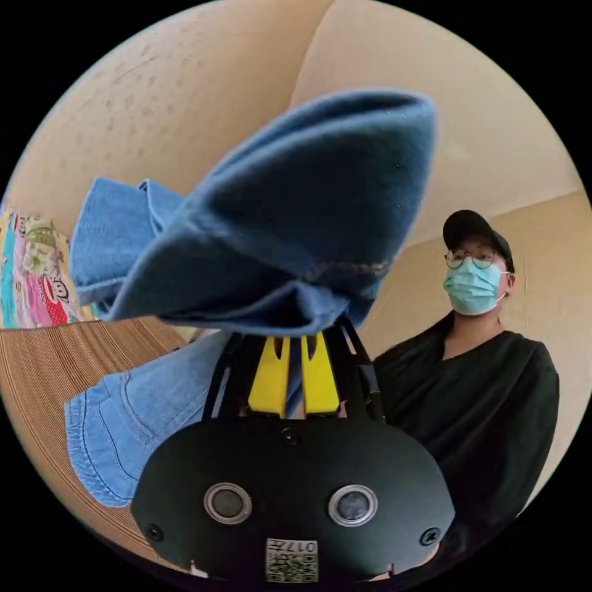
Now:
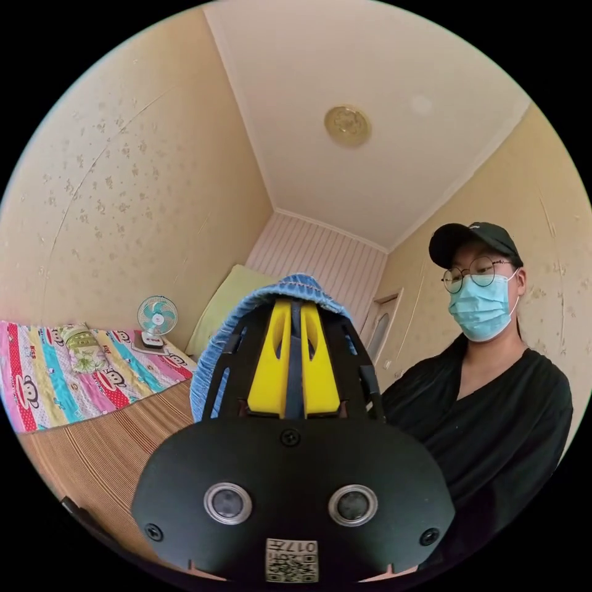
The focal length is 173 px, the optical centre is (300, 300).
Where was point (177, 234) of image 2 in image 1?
[192, 174]
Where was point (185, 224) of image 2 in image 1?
[202, 168]
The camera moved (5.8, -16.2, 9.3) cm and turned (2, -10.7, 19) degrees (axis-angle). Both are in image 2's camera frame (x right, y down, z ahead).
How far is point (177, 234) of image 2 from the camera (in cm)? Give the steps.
Same point in image 1: (192, 174)
Lens distortion: too large to triangulate
Estimated depth ≈ 135.9 cm
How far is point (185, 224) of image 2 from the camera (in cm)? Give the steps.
Same point in image 1: (202, 168)
Lens distortion: too large to triangulate
Estimated depth ≈ 140.4 cm
